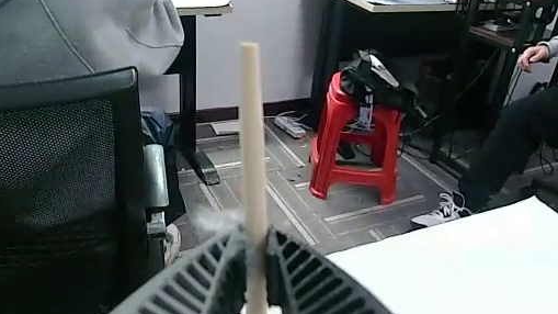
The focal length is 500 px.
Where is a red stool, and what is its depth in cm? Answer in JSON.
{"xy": [340, 111], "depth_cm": 191.0}
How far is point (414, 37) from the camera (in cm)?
260.3
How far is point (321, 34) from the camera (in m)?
2.542
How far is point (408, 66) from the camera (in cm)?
251.6
